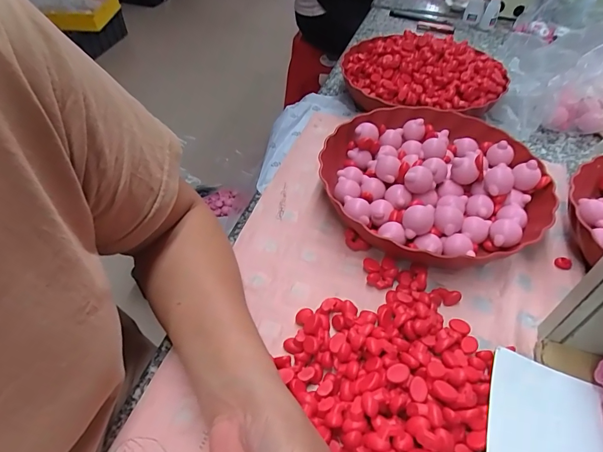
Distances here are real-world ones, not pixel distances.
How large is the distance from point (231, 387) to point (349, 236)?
21.0 cm

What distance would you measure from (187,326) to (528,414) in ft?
0.847

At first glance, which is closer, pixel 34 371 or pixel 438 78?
pixel 34 371

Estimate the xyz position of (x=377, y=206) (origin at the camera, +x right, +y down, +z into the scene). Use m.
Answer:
(0.081, -0.020, 0.416)

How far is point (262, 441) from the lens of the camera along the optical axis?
0.715ft

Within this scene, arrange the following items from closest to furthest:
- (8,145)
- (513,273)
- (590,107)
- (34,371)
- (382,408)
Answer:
(8,145) < (34,371) < (382,408) < (513,273) < (590,107)

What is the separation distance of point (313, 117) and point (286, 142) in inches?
2.71

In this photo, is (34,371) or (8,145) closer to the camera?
(8,145)

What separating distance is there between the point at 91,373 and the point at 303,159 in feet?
1.187

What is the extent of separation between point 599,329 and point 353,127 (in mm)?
311

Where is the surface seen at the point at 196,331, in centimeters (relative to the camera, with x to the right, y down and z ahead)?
(-7.8, 7.9, 29.1)

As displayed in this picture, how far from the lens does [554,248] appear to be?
0.415 m

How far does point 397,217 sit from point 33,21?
1.059 ft

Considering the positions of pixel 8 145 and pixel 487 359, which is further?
pixel 487 359

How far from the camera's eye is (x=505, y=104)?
0.534m

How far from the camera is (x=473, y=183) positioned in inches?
17.40

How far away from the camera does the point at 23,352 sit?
19.6 cm

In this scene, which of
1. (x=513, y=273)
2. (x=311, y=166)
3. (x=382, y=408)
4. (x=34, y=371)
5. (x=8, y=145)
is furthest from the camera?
(x=311, y=166)

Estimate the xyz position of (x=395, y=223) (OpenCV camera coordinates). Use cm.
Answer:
(9.4, -0.2, 39.3)

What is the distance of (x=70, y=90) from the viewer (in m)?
0.205

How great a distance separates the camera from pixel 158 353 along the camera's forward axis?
0.332 metres

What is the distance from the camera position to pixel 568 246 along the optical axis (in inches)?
16.67

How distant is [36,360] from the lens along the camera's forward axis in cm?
20.1
